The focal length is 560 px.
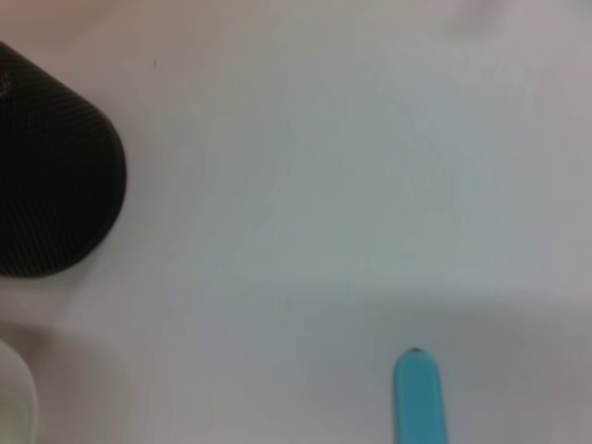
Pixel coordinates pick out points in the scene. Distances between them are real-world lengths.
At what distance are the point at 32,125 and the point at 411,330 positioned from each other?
0.141 meters

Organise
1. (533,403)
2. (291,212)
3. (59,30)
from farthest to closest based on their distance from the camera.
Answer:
1. (59,30)
2. (291,212)
3. (533,403)

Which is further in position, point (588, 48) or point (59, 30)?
point (59, 30)

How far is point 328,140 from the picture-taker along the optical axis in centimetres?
21.8

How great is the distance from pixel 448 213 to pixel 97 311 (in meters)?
0.140

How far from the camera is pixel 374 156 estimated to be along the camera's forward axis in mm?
213

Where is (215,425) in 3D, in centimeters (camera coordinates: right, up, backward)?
(-2.7, -7.4, -20.8)

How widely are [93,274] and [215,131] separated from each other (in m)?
0.075

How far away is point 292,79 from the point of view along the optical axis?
0.225 meters

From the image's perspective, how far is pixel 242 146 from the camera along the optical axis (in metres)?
0.224

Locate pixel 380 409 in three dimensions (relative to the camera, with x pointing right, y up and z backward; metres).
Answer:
(0.032, -0.065, -0.198)

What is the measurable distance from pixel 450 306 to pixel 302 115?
0.091m

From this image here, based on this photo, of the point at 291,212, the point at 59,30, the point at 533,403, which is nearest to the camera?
the point at 533,403

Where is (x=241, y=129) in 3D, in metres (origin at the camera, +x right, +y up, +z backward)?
(-0.019, 0.038, -0.225)

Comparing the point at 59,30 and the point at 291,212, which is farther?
the point at 59,30

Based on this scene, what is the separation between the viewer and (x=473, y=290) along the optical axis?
19.9 centimetres

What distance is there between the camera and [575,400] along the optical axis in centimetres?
18.7

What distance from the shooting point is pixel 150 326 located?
0.219 metres

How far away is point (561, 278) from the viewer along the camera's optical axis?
0.194 meters

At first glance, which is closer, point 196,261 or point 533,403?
point 533,403

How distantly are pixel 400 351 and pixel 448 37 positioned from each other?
0.390ft

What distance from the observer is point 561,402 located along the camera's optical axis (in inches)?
7.40

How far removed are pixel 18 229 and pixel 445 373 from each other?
15.2 cm
